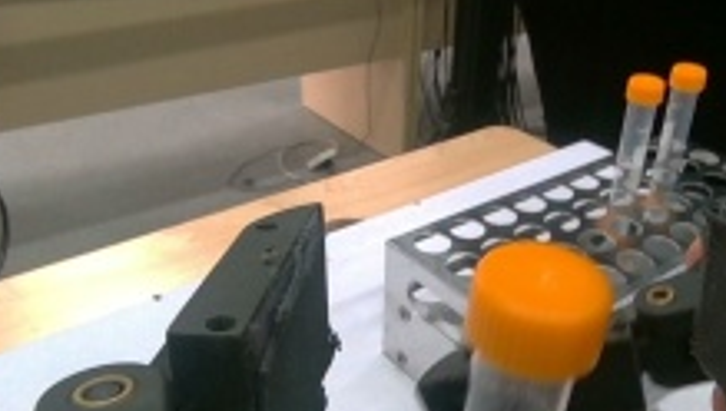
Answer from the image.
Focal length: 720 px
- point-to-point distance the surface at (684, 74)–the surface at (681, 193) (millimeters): 80
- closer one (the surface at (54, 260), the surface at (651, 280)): surface at (651, 280)
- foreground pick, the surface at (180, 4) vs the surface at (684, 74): surface at (684, 74)
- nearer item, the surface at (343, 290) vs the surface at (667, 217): surface at (667, 217)
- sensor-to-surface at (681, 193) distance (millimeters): 401
